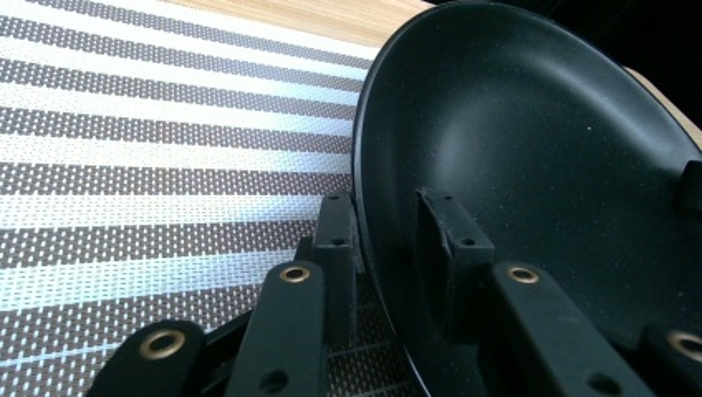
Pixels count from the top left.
<question>So how far away from us is the plate @ x=537, y=149 in this picture in metres? Digits only.</question>
<answer>0.183</answer>
<question>How far is the spot at pixel x=202, y=71 from me, looking through this camera in metres? Digits only.</question>
<answer>0.156</answer>
<question>So how far away from us is the spot at pixel x=504, y=301 in this picture in metres? Digits only.</question>
<answer>0.064</answer>
<question>At what distance from the camera does the spot at pixel x=509, y=124 appear in metres? Digits only.</question>
<answer>0.183</answer>
<question>Please report how much more distance separates the camera from the spot at pixel x=499, y=91 than from the spot at pixel x=133, y=301. Report lengths in metres. Digits only.</question>
<answer>0.093</answer>
<question>How far does the spot at pixel x=249, y=308 lie from the point of view of this shot in metres? Digits only.</question>
<answer>0.105</answer>
<question>Report the point-to-point distance between the spot at pixel x=282, y=270 and the plate @ x=537, y=149. Report lengths in metres. Digits only.</question>
<answer>0.160</answer>
<question>distance from the spot at pixel x=249, y=308 to the spot at pixel x=202, y=71 in metres? Digits only.</question>
<answer>0.107</answer>
